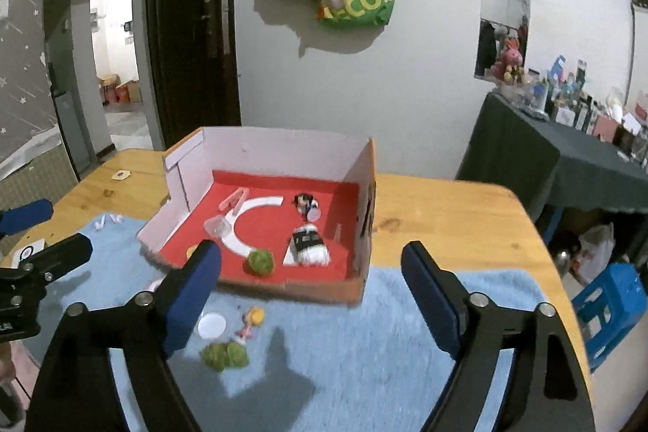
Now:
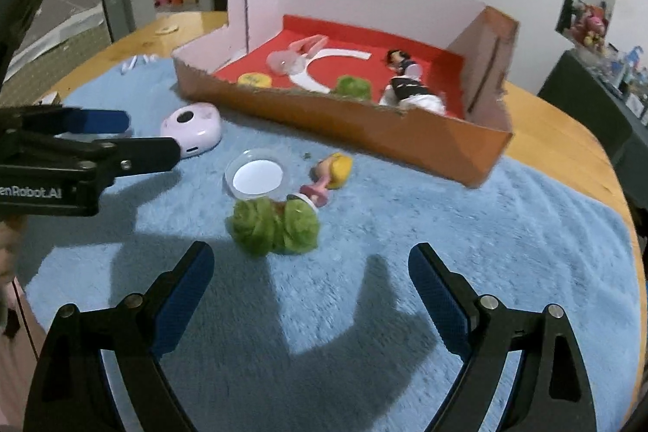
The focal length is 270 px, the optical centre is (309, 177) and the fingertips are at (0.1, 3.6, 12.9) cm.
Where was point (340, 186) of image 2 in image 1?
[260, 325]
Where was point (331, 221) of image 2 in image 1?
[257, 347]
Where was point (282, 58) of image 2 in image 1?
[214, 225]
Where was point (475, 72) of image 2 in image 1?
[363, 203]
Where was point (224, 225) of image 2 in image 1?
[198, 354]
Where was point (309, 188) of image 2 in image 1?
[240, 333]
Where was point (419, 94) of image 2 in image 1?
[312, 245]
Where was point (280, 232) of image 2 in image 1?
[227, 359]
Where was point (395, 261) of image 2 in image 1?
[295, 367]
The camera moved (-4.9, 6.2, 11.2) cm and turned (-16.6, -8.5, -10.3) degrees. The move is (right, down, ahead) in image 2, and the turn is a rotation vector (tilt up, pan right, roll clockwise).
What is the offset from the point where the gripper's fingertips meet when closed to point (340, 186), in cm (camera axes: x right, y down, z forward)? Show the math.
In image 1: (260, 325)
Lens distortion: too large to triangulate
Estimated depth ≈ 16.4 cm
Right of the camera = (x − centre x) × depth ÷ focal length = (340 − 309) × 16.4 ÷ 270 = 1.9 cm
Down from the camera = (y − centre y) × depth ÷ focal length = (186 − 177) × 16.4 ÷ 270 = 0.5 cm
From the fingertips = (right, down, depth) − fingertips = (1.9, 0.5, 16.4) − (0.1, 3.6, 12.9) = (1.8, -3.1, 3.5) cm
Between the fingers? no
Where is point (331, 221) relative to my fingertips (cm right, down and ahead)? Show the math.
In image 1: (257, 347)
Lens distortion: too large to triangulate
Estimated depth ≈ 14.9 cm
Right of the camera = (x − centre x) × depth ÷ focal length = (331 − 309) × 14.9 ÷ 270 = 1.2 cm
Down from the camera = (y − centre y) × depth ÷ focal length = (221 − 177) × 14.9 ÷ 270 = 2.4 cm
From the fingertips = (right, down, depth) − fingertips = (1.2, 2.4, 14.9) − (0.1, 3.6, 12.9) = (1.1, -1.2, 2.0) cm
Between the fingers? no
